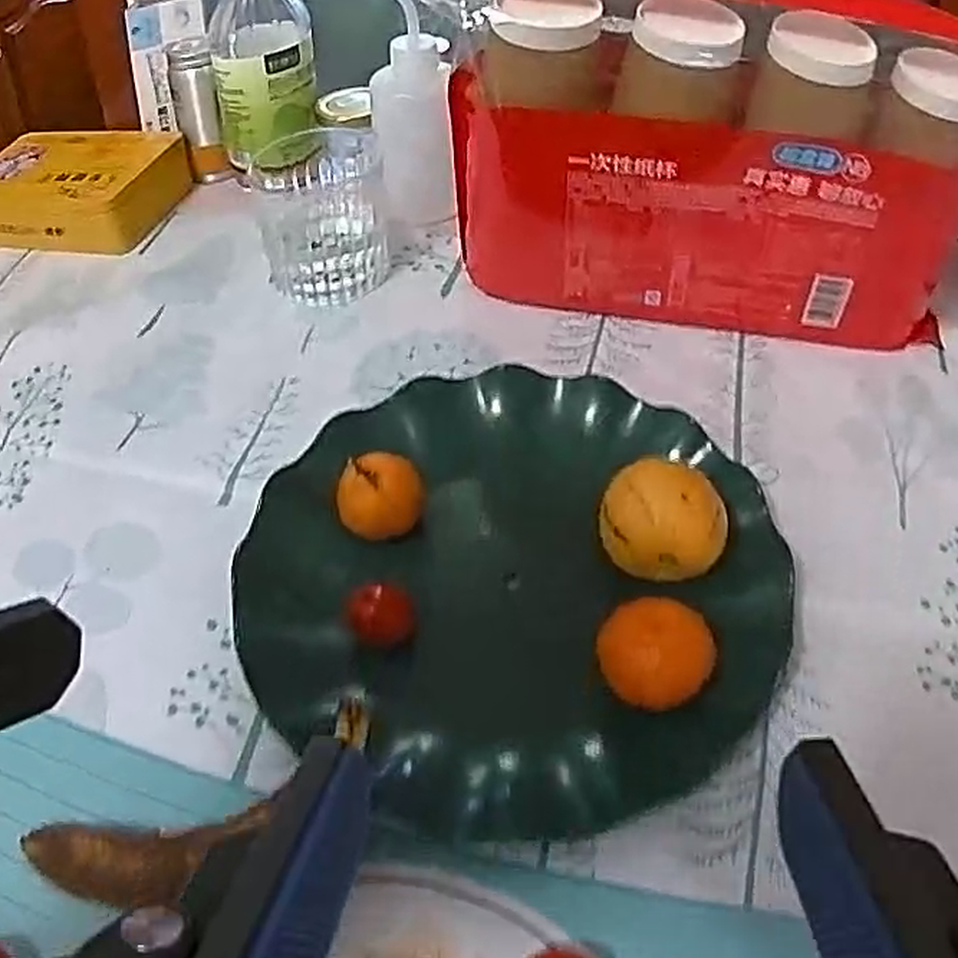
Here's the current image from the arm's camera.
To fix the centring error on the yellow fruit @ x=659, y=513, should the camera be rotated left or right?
Right
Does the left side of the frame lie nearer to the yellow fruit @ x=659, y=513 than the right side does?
No
